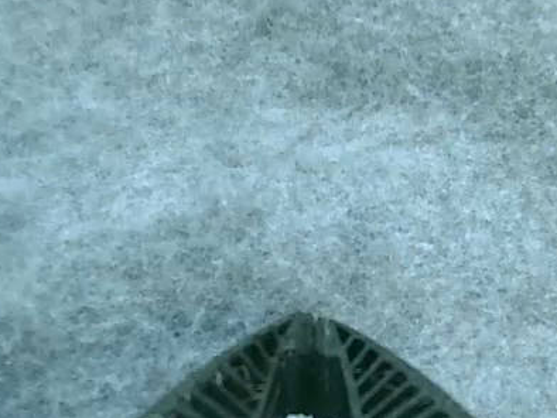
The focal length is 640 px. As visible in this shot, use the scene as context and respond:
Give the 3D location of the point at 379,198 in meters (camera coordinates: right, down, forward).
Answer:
(0.025, -0.003, 0.155)

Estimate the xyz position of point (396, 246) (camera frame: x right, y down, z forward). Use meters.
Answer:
(0.028, 0.009, 0.152)

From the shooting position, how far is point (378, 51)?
166 millimetres

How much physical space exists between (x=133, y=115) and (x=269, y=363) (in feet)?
0.265

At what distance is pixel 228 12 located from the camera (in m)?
0.173

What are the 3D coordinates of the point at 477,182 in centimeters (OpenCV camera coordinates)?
(5.0, -0.7, 15.7)

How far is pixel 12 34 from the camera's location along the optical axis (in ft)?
0.569

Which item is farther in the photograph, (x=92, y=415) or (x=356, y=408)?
(x=92, y=415)

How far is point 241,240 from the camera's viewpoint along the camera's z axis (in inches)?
6.01

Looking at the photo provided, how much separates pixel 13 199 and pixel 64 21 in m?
0.049

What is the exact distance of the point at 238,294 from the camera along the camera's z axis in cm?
14.9

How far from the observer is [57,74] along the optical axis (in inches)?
6.69

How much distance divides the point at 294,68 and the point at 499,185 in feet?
0.201

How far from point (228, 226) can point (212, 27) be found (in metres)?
0.056

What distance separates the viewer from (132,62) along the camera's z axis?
0.561 ft

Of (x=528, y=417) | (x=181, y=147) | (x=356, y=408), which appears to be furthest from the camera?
(x=181, y=147)

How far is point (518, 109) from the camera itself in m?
0.160

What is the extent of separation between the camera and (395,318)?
0.147 meters

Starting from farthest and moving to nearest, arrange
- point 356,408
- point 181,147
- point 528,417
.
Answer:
point 181,147
point 528,417
point 356,408

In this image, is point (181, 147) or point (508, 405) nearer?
point (508, 405)

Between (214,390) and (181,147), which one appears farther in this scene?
(181,147)

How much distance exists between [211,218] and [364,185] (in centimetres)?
3.8

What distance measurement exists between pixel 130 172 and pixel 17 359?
0.048 m
